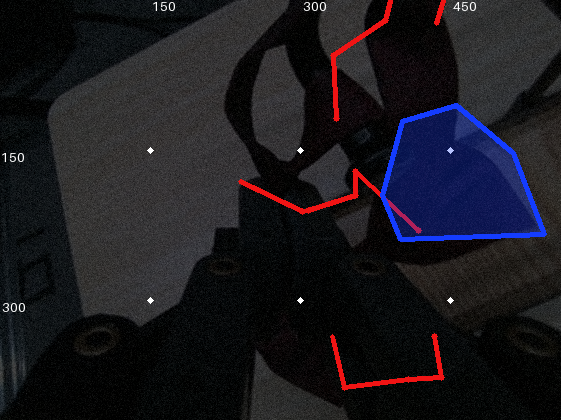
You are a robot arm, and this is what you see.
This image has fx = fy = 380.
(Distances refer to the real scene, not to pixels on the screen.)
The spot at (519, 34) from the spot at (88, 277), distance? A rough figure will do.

367 millimetres

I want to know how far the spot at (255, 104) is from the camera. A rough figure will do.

308 millimetres

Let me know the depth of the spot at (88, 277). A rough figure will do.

285 millimetres

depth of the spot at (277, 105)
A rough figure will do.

305 millimetres

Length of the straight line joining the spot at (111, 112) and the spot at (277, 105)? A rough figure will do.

156 millimetres

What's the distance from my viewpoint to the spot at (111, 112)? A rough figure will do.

336 millimetres

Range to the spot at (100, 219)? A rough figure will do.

301 millimetres

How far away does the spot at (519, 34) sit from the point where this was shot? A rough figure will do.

286 millimetres

